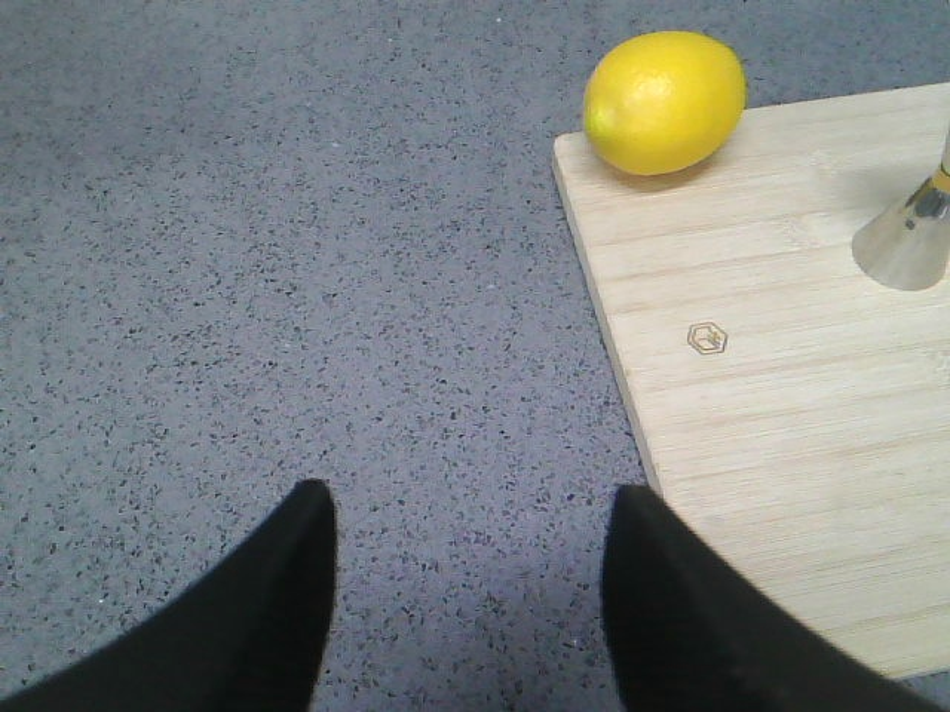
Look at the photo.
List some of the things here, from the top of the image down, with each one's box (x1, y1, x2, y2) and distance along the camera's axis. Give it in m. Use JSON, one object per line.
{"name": "yellow lemon", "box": [583, 31, 745, 175], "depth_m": 0.327}
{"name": "wooden board", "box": [555, 83, 950, 676], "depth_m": 0.305}

